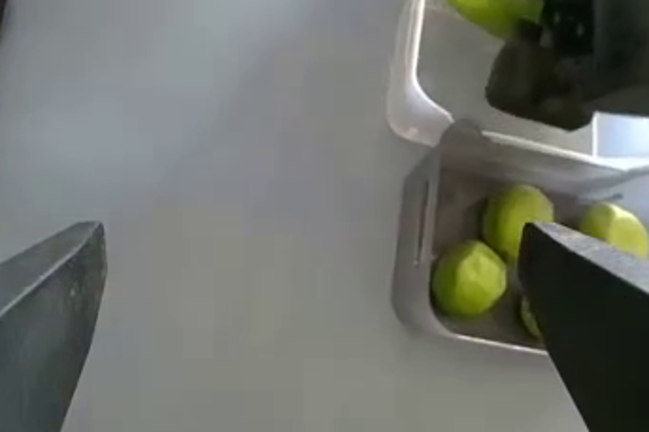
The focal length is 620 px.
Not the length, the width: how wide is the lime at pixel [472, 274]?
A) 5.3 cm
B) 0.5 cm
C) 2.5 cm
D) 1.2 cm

A)

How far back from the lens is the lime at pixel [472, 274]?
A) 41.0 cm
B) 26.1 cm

A)

